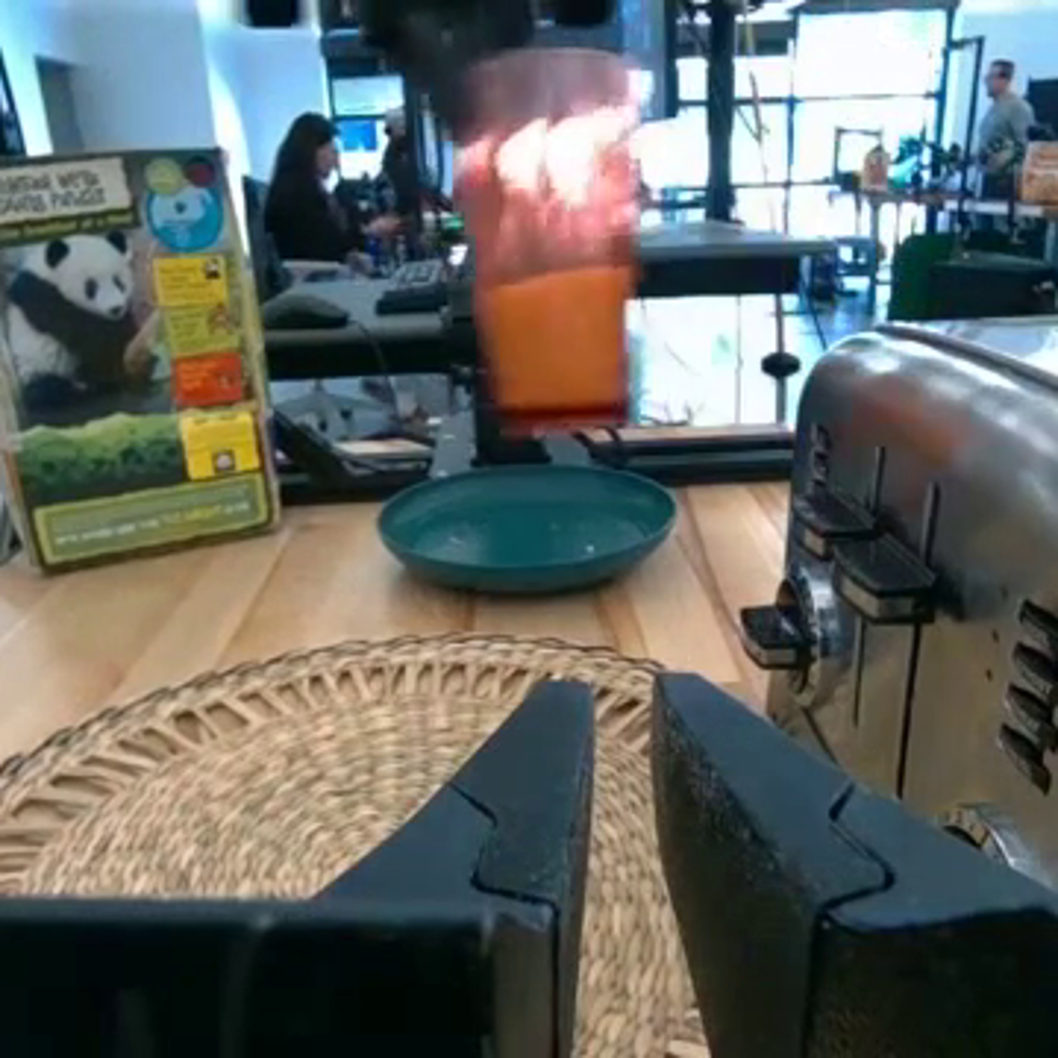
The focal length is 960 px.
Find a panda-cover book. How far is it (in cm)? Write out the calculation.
Position in the image: (92, 245)
Edge pixels: (73, 156), (149, 551)
Size in the image = √((149 - 73)² + (551 - 156)²) = 402 px
Physical size ≈ 25.4 cm
Depth = focal length · physical size / size in the image = 960 · 25.4 / 402 = 60.7 cm
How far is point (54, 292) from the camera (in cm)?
58.7
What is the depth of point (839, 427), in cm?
34.0
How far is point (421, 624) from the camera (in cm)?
54.9
